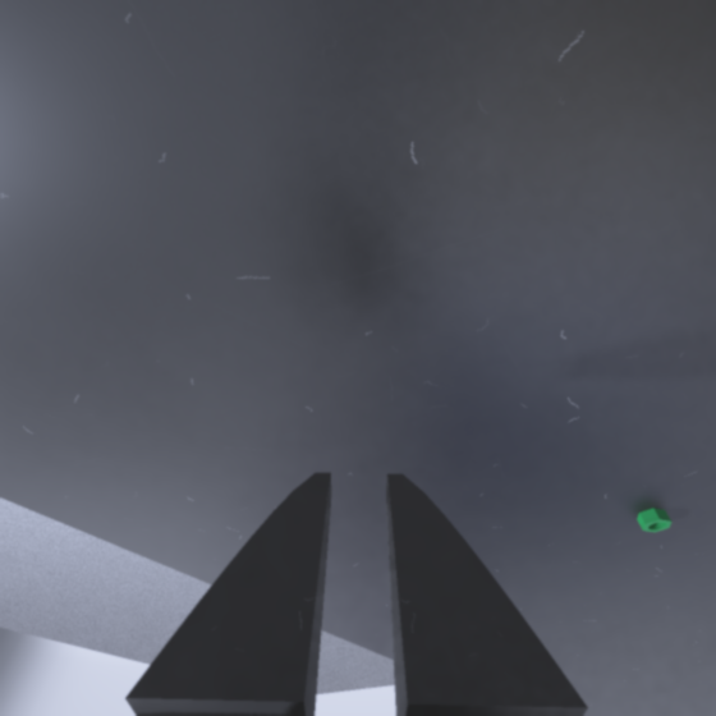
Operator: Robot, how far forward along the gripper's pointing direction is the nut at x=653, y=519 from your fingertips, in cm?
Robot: 5.7cm
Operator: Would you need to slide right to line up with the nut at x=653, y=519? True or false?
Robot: True
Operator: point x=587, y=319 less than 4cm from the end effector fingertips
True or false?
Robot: False
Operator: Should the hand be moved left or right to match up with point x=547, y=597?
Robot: Right
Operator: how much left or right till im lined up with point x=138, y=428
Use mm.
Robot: Left by 100mm
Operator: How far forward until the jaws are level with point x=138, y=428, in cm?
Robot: 5.1cm
